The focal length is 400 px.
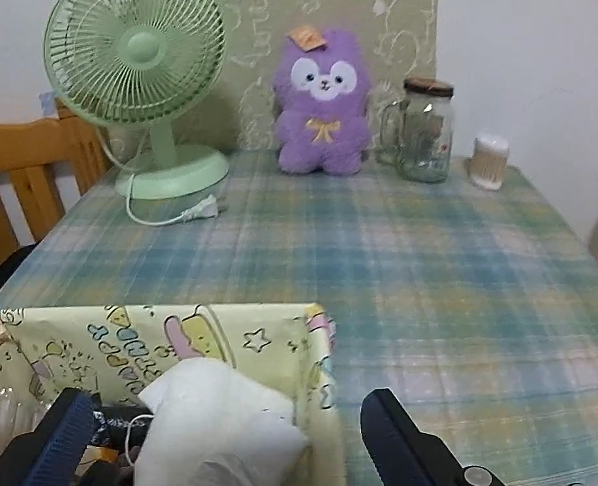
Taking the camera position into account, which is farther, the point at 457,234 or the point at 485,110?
the point at 485,110

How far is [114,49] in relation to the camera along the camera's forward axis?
0.370 metres

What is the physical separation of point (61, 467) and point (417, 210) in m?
0.478

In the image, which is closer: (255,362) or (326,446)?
(326,446)

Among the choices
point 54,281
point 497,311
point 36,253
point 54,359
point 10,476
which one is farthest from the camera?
point 36,253

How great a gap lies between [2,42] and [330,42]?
575 mm

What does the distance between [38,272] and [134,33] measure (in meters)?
0.289

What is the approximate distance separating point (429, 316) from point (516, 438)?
0.435 ft

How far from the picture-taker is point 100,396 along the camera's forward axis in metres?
0.213

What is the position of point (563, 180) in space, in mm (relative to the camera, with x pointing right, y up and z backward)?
(532, 136, -671)

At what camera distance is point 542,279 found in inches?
14.90

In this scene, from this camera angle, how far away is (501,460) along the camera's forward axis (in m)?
0.216

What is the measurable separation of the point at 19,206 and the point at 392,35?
78.3 cm

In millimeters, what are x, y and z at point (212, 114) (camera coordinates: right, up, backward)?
(-136, 215, -634)

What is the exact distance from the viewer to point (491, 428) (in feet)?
0.781

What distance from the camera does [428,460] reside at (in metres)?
0.078

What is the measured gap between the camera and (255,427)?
14.4cm

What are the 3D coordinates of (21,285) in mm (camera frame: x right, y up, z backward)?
(-300, -40, -362)

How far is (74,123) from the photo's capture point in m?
0.585

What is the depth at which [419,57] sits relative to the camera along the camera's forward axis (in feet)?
1.900

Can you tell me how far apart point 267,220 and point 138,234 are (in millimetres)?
153

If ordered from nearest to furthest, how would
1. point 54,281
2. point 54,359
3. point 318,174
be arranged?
point 54,359
point 54,281
point 318,174

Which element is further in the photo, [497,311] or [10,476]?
[497,311]
